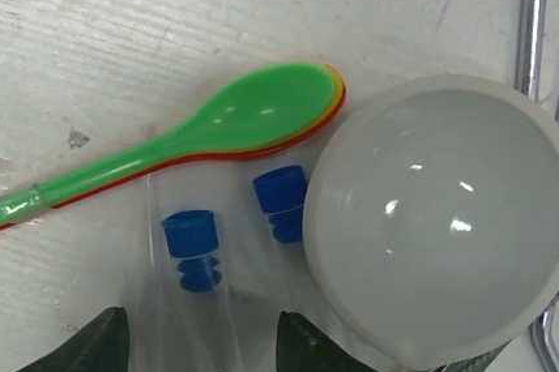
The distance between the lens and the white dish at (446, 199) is 13.3cm.
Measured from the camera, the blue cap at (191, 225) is 14.1cm away.
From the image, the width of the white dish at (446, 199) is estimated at 6.4cm.
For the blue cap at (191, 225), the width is 1.3cm.
